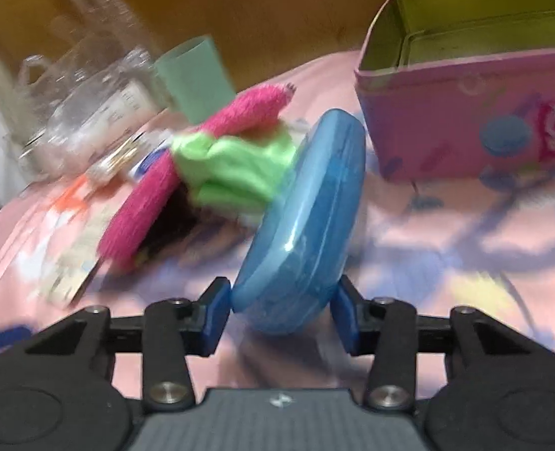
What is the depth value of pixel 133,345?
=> about 9.0 cm
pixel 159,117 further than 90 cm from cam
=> nope
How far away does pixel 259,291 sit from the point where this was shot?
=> about 11.7 cm
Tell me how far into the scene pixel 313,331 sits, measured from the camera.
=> about 16.2 cm
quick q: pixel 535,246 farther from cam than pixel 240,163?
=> nope
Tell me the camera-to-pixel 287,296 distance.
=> about 11.7 cm
